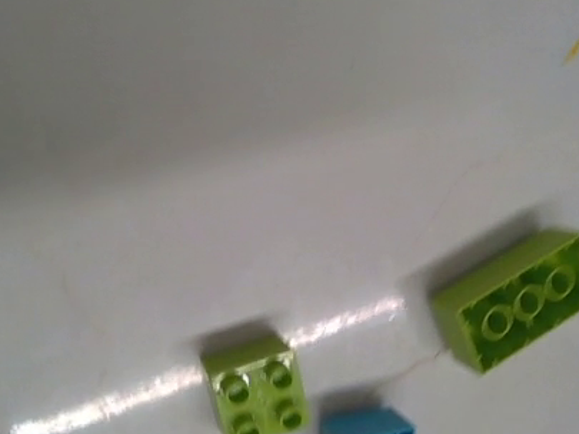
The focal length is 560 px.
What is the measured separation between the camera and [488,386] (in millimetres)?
248

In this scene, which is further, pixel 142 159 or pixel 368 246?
pixel 368 246

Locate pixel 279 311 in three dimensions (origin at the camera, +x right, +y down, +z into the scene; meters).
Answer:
(-0.004, 0.036, 0.212)

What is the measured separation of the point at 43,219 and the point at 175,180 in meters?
0.045

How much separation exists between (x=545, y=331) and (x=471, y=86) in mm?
103

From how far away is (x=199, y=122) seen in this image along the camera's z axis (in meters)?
0.196

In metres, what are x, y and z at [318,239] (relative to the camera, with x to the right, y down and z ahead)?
(0.011, 0.009, 0.214)

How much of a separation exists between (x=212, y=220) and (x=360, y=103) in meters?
0.071

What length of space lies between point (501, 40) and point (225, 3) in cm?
11.1

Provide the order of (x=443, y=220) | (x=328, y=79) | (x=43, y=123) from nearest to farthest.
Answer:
(x=43, y=123)
(x=328, y=79)
(x=443, y=220)

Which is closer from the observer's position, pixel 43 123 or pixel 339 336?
pixel 43 123

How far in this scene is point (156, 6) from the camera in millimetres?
188

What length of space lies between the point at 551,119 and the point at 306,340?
0.456 feet

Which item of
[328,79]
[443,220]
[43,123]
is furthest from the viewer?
[443,220]

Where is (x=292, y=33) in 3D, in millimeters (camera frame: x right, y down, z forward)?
(1, -64, 203)

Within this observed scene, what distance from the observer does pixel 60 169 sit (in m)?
0.183

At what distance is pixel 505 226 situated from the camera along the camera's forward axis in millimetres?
241

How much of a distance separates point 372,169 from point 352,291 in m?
0.048

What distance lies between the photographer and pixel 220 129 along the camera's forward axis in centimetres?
19.9

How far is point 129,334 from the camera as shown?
195 mm

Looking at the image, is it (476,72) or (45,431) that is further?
(476,72)

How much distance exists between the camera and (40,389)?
187 mm

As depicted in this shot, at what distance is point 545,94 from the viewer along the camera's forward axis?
0.787 feet
